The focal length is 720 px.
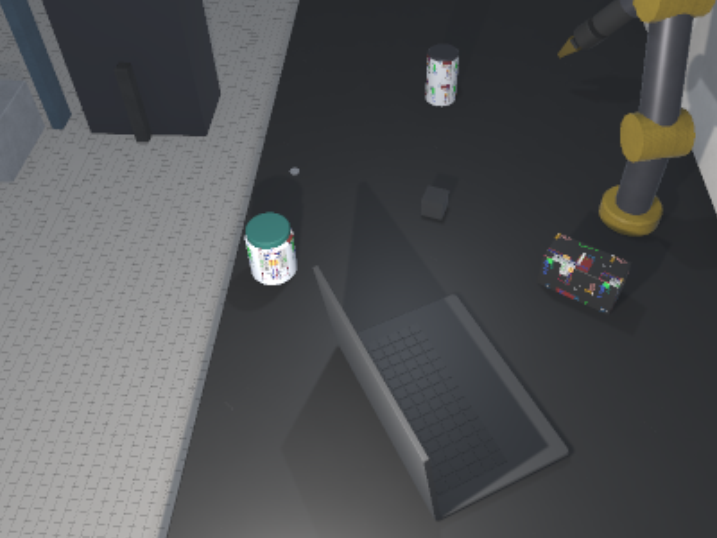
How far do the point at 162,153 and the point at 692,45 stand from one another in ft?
6.045

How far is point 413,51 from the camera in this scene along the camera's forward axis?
5.633 feet

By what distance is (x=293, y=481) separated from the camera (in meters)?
1.025

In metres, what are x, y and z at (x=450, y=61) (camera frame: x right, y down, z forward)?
(0.192, -0.429, 1.482)

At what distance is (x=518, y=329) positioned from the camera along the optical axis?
118.2 cm

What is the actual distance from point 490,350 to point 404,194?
388mm

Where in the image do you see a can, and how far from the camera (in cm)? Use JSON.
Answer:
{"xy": [441, 74], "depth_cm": 150.2}

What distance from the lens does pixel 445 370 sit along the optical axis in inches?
44.09

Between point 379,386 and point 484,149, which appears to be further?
point 484,149

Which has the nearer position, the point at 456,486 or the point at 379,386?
the point at 379,386

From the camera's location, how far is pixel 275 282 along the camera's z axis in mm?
1243

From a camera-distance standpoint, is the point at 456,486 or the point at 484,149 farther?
the point at 484,149

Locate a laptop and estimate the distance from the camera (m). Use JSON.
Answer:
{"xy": [447, 402], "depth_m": 1.084}

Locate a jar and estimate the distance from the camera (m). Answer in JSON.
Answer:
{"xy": [271, 248], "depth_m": 1.183}

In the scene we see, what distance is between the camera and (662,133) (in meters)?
1.153

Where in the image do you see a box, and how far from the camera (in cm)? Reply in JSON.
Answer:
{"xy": [583, 273], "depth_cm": 116.4}

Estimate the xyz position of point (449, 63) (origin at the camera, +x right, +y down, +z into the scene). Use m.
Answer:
(0.188, -0.426, 1.484)

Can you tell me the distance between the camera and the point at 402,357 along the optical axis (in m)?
1.137

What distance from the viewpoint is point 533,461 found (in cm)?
102.1

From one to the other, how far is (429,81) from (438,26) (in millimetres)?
331

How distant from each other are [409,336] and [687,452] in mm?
431
